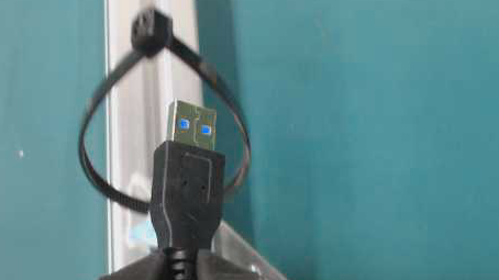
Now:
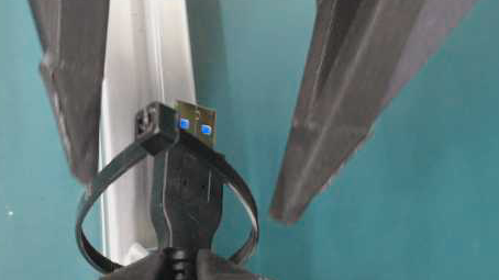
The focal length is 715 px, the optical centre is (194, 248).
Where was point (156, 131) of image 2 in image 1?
[151, 34]
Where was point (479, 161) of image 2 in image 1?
[475, 122]
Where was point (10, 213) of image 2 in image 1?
[21, 154]
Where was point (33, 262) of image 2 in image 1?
[41, 199]
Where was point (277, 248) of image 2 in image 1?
[275, 195]
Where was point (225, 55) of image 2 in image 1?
[231, 15]
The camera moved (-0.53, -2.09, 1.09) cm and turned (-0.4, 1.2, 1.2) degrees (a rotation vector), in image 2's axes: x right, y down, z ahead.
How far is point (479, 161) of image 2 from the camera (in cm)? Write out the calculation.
Same point in image 1: (475, 122)
Lens distortion: small
Corrected for the turn = (475, 122) rotated by (0.4, -1.2, -1.2) degrees = (455, 112)
Disparity in y = 112 − 161 = -49 px
Pixels from centre = 112 − 248 = -136 px
Depth = (focal length × move down − pixels from centre × move ahead) / disparity = (715 × (-2.09) − (-136) × 1.09) / (-49) = (-1494.35 − (-148.24)) / (-49) = -1346.11 / (-49) = 27.5 cm
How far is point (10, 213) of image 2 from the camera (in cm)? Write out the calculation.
Same point in image 1: (21, 154)
Lens distortion: small
Corrected for the turn = (21, 154) rotated by (0.4, -1.2, -1.2) degrees = (3, 152)
Disparity in y = 152 − 213 = -61 px
Pixels from centre = 152 − 248 = -96 px
Depth = (focal length × move down − pixels from centre × move ahead) / disparity = (715 × (-2.09) − (-96) × 1.09) / (-61) = (-1494.35 − (-104.64)) / (-61) = -1389.71 / (-61) = 22.8 cm
